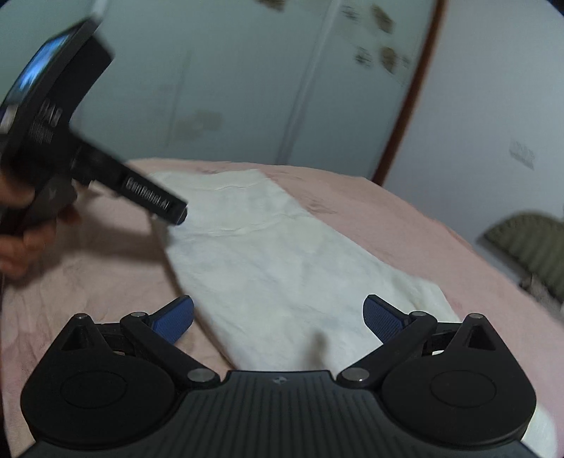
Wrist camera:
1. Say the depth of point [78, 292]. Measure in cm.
17.0 centimetres or so.
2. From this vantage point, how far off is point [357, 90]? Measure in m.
Approximately 1.073 metres.
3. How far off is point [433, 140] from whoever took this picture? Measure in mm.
Depth: 1324 millimetres.
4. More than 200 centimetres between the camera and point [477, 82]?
Nope
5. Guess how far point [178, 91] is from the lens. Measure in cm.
63.2 centimetres.
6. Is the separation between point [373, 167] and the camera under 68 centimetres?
Nope
